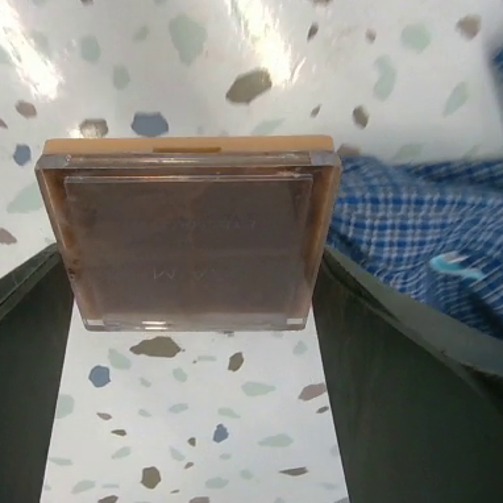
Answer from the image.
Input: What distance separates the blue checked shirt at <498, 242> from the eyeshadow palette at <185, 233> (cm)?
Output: 17.0 centimeters
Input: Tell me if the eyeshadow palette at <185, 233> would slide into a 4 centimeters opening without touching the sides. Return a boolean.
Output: False
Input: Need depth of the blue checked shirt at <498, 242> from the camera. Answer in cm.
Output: 22.6 centimeters
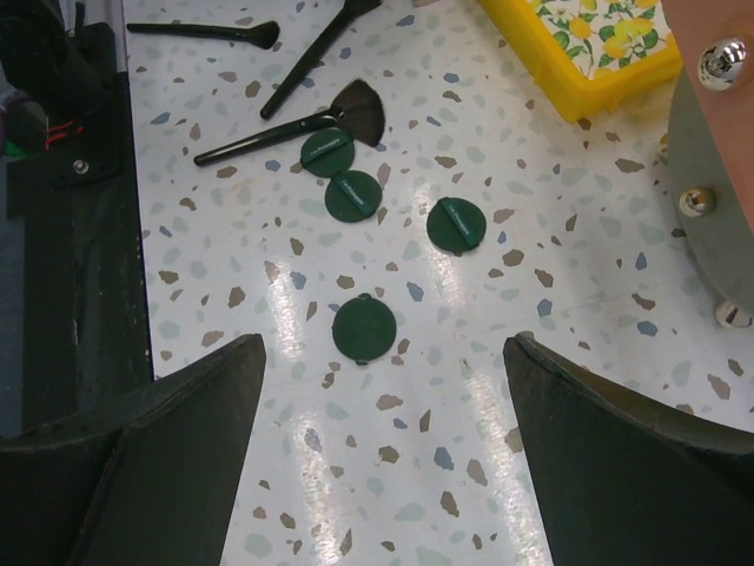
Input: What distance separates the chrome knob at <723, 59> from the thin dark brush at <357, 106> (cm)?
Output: 31.0 centimeters
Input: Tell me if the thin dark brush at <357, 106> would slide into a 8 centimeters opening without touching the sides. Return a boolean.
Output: True
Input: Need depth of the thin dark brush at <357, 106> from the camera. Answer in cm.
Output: 44.3 centimeters
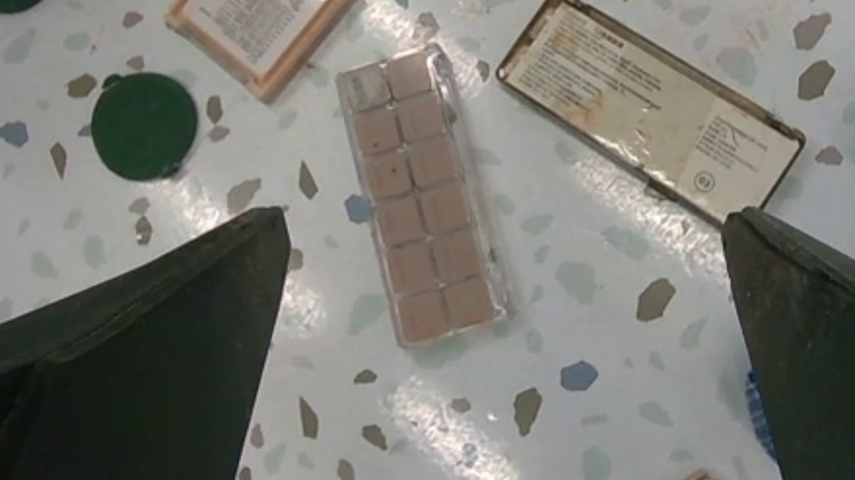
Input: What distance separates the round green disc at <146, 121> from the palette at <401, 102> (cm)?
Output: 13.0 centimeters
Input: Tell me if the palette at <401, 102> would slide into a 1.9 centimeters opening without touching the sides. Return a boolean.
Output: False
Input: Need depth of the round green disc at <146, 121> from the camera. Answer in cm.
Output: 37.1 centimeters
